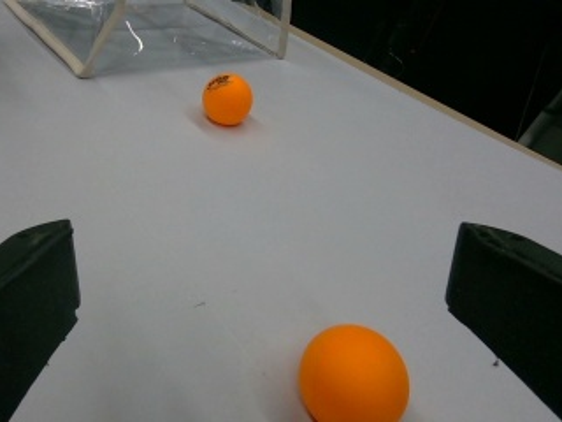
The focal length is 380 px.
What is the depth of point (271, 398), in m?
0.154
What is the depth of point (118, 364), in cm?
15.3
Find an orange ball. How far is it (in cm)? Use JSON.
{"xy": [352, 380], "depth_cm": 13.1}
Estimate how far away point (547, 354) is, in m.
0.067
